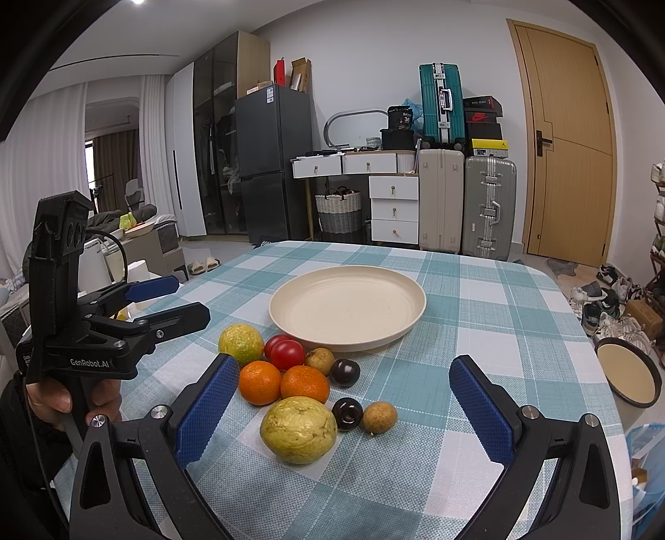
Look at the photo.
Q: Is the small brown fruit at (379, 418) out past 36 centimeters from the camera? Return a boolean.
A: False
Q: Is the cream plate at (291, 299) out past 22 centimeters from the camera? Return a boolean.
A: True
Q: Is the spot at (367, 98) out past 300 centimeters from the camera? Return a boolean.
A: False
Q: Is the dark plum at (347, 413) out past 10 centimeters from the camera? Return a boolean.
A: True
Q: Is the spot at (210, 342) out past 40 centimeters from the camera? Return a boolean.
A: False
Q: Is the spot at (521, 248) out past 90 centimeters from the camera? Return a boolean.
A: True
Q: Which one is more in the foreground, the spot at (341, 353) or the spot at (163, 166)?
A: spot at (341, 353)
